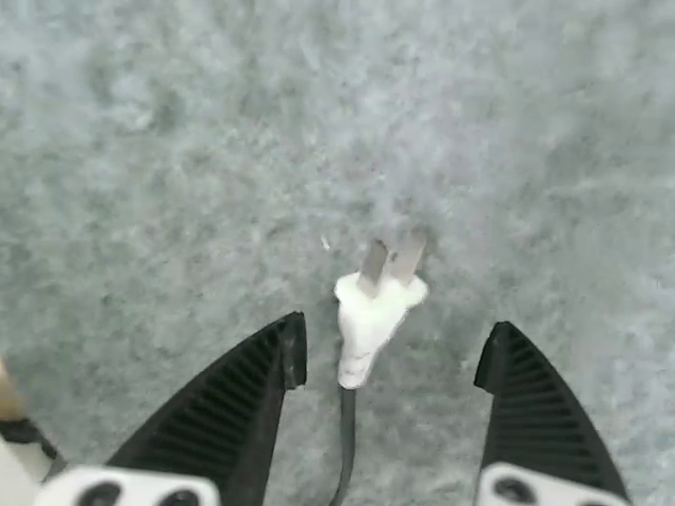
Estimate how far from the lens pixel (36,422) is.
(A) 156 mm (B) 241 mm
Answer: (A)
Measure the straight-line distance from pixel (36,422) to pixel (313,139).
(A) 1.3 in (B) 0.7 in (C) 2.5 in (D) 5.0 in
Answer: (D)
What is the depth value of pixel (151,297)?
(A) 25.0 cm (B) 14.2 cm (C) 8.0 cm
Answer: (B)
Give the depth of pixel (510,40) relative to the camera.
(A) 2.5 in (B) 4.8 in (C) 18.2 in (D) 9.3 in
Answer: (B)
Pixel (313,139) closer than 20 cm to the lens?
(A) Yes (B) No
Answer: (A)
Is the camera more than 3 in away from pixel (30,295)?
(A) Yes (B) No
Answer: (A)
